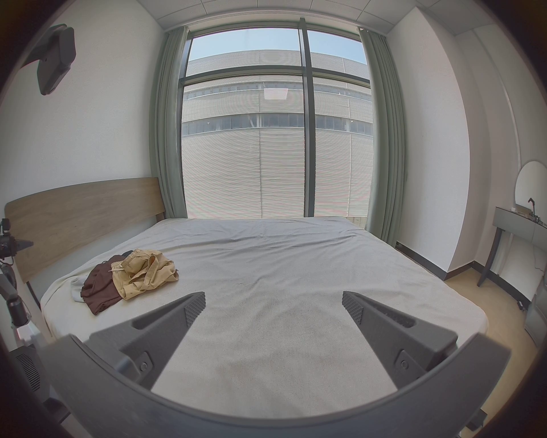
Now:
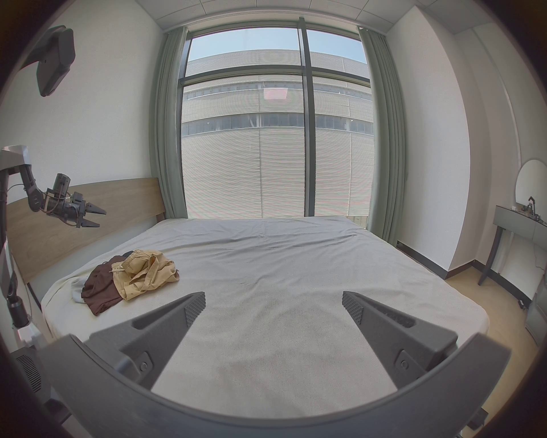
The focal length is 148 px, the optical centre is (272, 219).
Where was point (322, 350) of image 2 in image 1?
[321, 350]
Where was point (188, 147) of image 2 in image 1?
[188, 147]
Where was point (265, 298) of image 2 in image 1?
[265, 298]
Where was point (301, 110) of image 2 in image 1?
[301, 111]
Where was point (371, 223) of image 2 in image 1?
[369, 223]
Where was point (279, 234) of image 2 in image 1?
[278, 234]
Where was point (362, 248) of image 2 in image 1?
[361, 249]
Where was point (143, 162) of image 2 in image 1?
[143, 162]
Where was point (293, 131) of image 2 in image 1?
[293, 131]
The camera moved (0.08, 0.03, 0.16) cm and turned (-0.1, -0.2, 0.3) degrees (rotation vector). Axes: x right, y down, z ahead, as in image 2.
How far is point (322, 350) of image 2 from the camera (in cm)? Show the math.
Match in image 1: (321, 350)
Lens distortion: too large to triangulate
Estimated depth ≈ 26.7 cm
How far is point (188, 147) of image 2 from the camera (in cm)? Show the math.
Match in image 1: (188, 147)
Lens distortion: too large to triangulate
Estimated depth ≈ 142.0 cm
